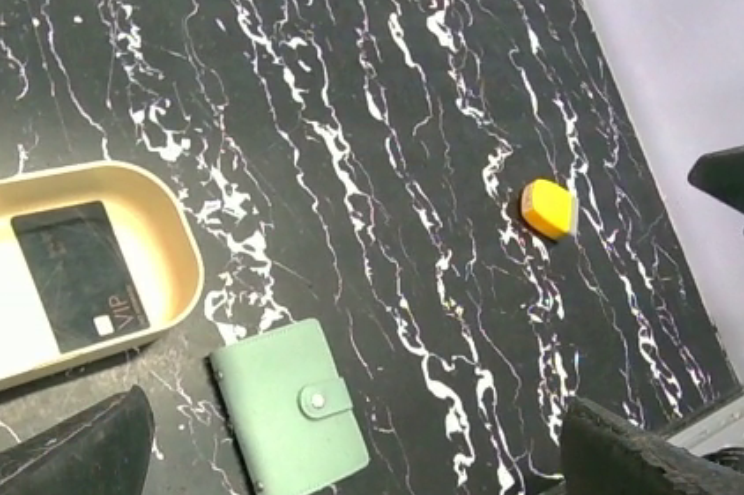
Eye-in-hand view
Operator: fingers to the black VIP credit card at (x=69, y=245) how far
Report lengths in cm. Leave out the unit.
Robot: 31.0
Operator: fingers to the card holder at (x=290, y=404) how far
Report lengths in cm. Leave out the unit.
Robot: 29.3
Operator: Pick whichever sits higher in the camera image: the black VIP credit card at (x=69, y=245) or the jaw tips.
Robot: the black VIP credit card at (x=69, y=245)
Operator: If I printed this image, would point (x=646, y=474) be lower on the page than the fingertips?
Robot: yes
